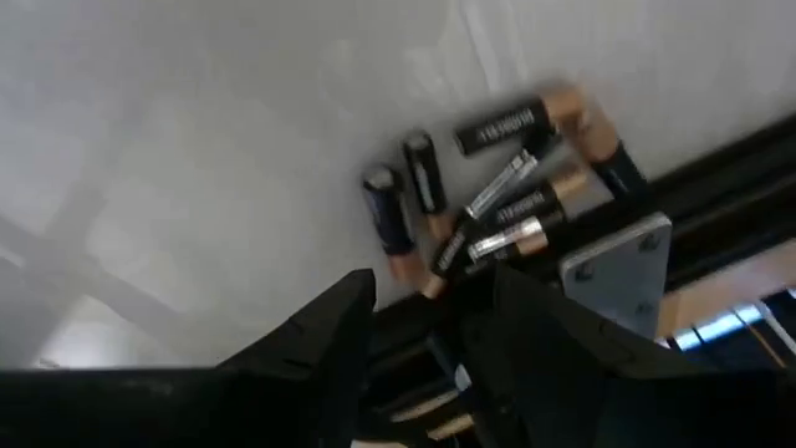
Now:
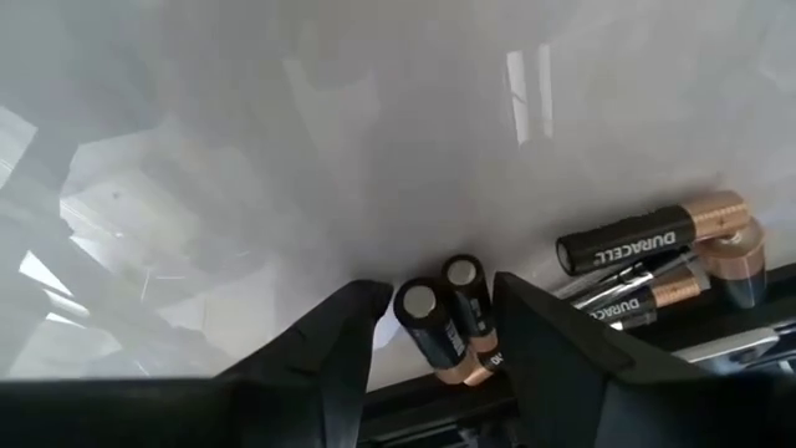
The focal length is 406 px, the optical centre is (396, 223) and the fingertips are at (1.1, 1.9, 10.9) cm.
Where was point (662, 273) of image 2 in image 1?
[550, 163]
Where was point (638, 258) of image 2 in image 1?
[519, 143]
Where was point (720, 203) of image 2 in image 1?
[569, 94]
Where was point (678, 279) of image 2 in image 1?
[568, 170]
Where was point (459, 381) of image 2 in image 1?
[420, 290]
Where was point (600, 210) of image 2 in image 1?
[482, 103]
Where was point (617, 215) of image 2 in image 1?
[497, 108]
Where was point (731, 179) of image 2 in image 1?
[578, 73]
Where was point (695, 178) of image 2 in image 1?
[553, 70]
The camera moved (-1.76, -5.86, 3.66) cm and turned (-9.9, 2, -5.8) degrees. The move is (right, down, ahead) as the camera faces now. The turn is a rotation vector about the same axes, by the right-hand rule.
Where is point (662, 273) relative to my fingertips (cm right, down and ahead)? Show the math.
In image 1: (550, 163)
Lens distortion: small
Without the rotation = (550, 163) rotated by (9.9, -2, 5.8) degrees = (548, 106)
Disparity in y = 106 - 273 = -167 px
Pixels from centre = 106 - 223 = -117 px
Depth = (focal length * move down - pixels from centre * move ahead) / disparity = (406 * (-5.86) - (-117) * 3.66) / (-167) = (-2379.16 - (-428.22)) / (-167) = -1950.94 / (-167) = 11.7 cm
Right of the camera = (x - centre x) * depth / focal length = (662 - 396) * 11.7 / 406 = 7.7 cm
Down from the camera = (y - centre y) * depth / focal length = (273 - 223) * 11.7 / 406 = 1.4 cm
Offset = (right, down, depth) - fingertips = (7.7, 1.4, 11.7) - (1.1, 1.9, 10.9) = (6.6, -0.5, 0.8) cm
Between the fingers? no
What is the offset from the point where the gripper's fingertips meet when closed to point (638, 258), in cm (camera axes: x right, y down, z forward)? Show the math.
In image 1: (519, 143)
Lens distortion: small
Without the rotation = (519, 143) rotated by (9.9, -2, 5.8) degrees = (521, 81)
Disparity in y = 81 - 258 = -177 px
Pixels from centre = 81 - 223 = -142 px
Depth = (focal length * move down - pixels from centre * move ahead) / disparity = (406 * (-5.86) - (-142) * 3.66) / (-177) = (-2379.16 - (-519.72)) / (-177) = -1859.44 / (-177) = 10.5 cm
Right of the camera = (x - centre x) * depth / focal length = (638 - 396) * 10.5 / 406 = 6.3 cm
Down from the camera = (y - centre y) * depth / focal length = (258 - 223) * 10.5 / 406 = 0.9 cm
Offset = (right, down, depth) - fingertips = (6.3, 0.9, 10.5) - (1.1, 1.9, 10.9) = (5.2, -1.0, -0.4) cm
Between the fingers? no
